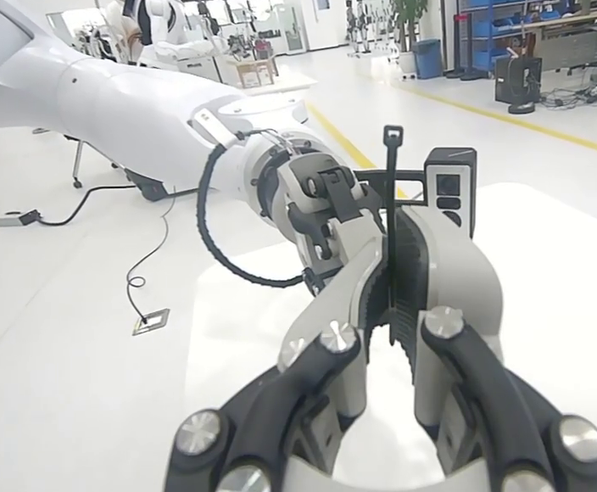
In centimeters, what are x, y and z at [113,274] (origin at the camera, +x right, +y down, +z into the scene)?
(-89.0, 13.6, 221.2)

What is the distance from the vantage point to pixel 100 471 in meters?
1.24

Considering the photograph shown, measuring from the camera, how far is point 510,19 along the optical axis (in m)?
3.73

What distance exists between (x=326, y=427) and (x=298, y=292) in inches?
17.21

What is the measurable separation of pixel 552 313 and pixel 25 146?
6.08m

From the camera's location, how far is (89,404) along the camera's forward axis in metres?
1.48

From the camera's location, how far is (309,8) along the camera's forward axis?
617.4cm

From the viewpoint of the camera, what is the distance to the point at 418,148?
280.7 cm

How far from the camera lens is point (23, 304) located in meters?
2.16

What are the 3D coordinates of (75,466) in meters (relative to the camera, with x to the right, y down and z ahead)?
(-0.596, 0.619, 1.283)

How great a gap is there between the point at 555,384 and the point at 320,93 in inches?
209.45

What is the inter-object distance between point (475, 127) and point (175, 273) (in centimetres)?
254.6

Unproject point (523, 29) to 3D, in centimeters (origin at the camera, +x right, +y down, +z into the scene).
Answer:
(213.0, -207.8, 310.6)

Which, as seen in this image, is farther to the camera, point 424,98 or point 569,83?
point 424,98

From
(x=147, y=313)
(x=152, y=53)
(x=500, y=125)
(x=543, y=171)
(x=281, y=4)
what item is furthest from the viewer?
(x=281, y=4)

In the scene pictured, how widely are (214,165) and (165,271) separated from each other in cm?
193.1

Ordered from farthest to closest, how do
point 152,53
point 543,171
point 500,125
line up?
point 500,125, point 152,53, point 543,171

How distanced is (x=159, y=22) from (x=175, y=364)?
6.776 ft

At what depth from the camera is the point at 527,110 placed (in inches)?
117.71

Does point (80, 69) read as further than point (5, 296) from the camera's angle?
No

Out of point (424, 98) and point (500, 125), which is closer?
point (500, 125)

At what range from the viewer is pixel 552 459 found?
58mm

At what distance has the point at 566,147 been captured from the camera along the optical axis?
7.342 ft
